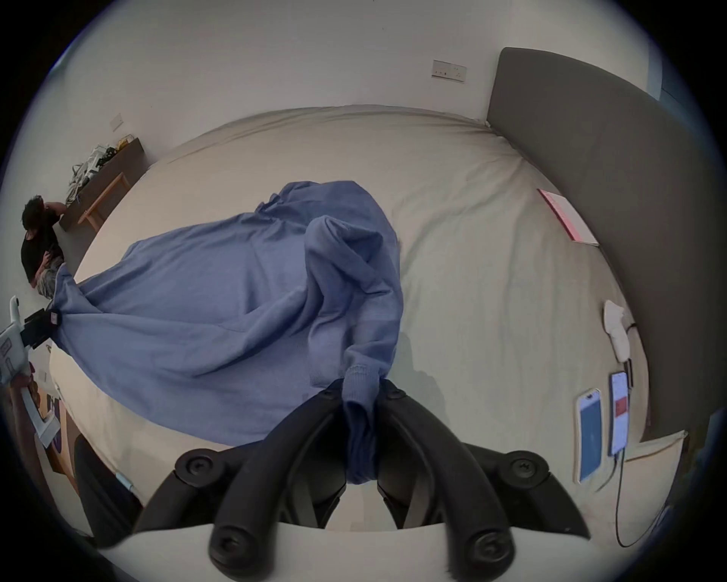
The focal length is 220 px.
From the camera, how far is point (409,289)? Answer: 11in
From the camera, how far is point (272,204)? Answer: 14in
From the camera, how far is point (212,365)? Answer: 8in
